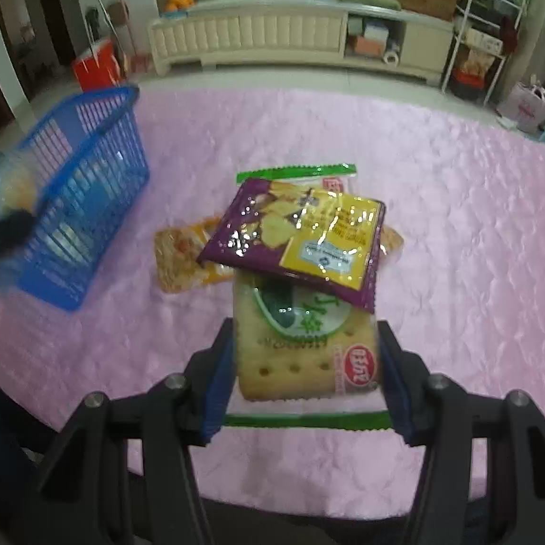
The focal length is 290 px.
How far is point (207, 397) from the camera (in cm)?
7.0
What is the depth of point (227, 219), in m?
0.117
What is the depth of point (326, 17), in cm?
108.9
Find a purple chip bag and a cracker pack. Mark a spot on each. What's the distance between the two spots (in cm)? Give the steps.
Purple chip bag: at (300, 232), depth ~ 10.9 cm
Cracker pack: at (305, 346), depth ~ 9.2 cm
Difference across the image ~ 3.8 cm
Depth difference = 10.9 - 9.2 = 1.7 cm
Distance = sqrt(difference across the image**2 + depth difference**2) = sqrt(3.8**2 + 1.7**2) = 4.2 cm
